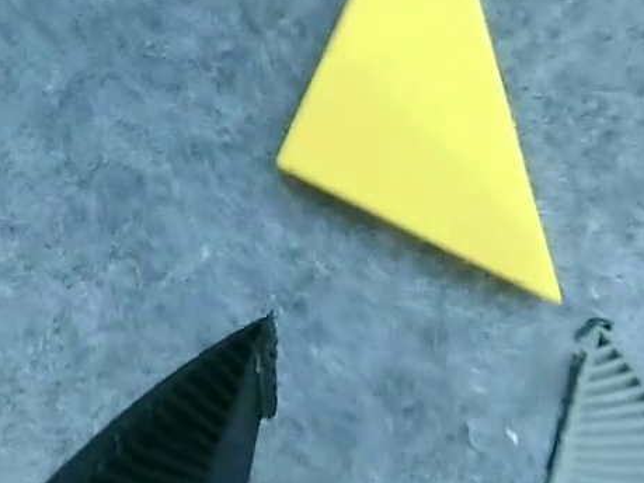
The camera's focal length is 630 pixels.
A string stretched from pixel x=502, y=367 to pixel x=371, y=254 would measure four centimetres.
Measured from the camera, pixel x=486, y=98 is thirteen centimetres away.
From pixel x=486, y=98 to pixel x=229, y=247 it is seven centimetres.
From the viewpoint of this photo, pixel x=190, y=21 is fourteen centimetres away.
